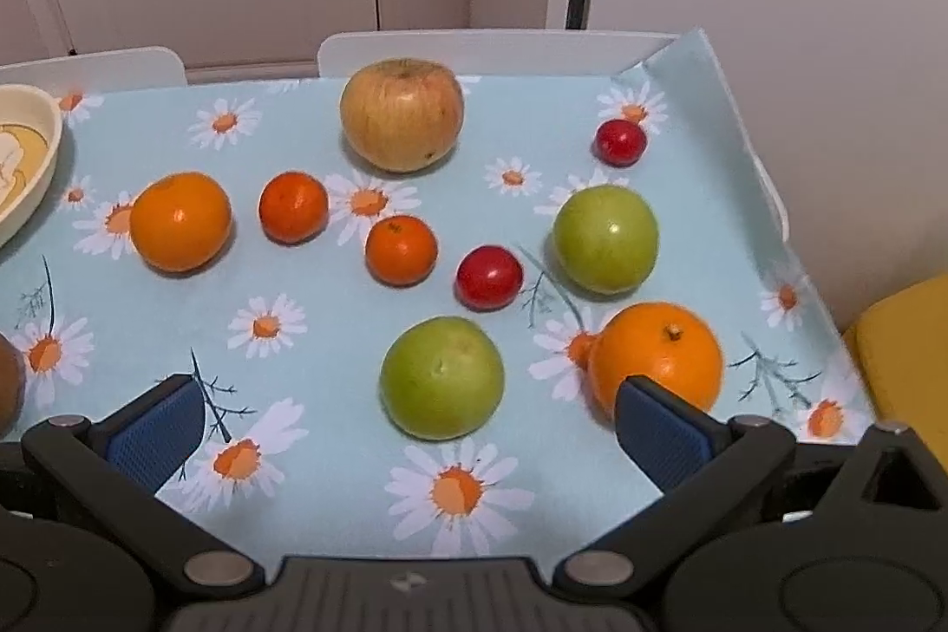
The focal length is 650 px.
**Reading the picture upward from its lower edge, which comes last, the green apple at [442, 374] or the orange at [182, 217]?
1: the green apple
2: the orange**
2

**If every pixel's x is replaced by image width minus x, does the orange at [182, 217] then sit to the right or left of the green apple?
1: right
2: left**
1

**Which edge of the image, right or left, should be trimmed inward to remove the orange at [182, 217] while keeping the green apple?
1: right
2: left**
2

